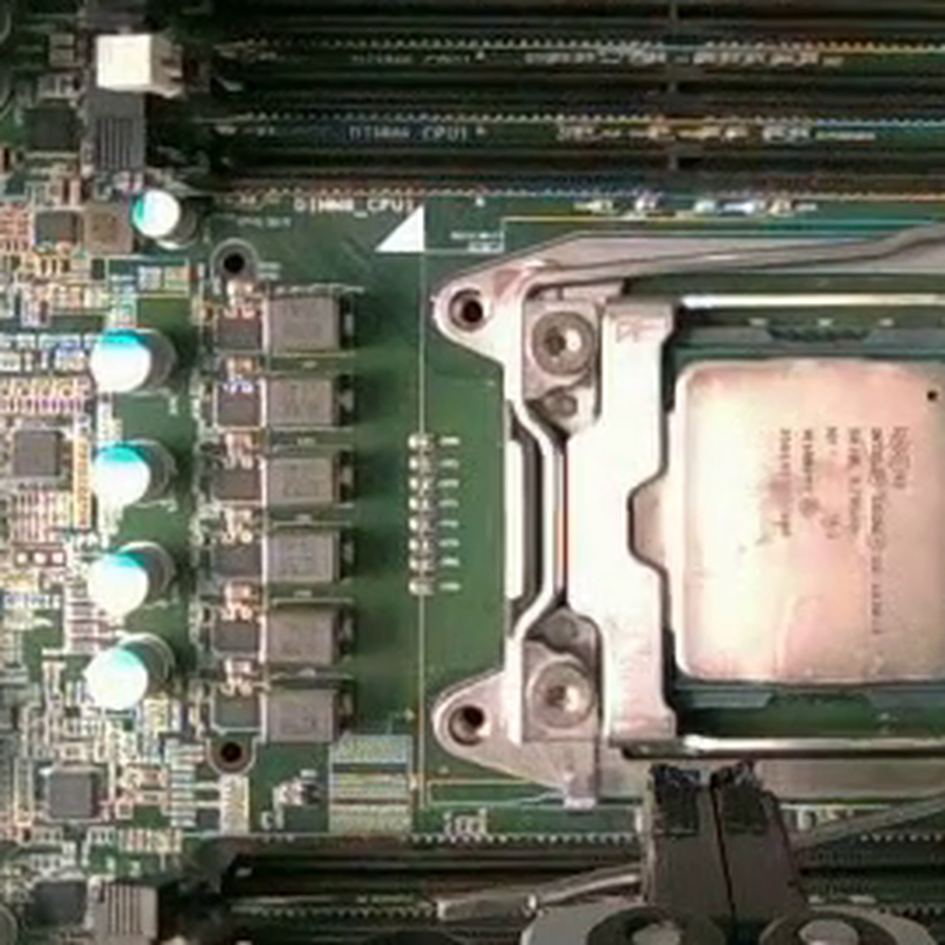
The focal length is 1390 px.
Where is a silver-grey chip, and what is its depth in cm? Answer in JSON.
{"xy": [824, 533], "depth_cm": 18.4}
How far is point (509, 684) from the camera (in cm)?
18.7
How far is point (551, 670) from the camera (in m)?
0.183
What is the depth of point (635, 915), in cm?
11.3
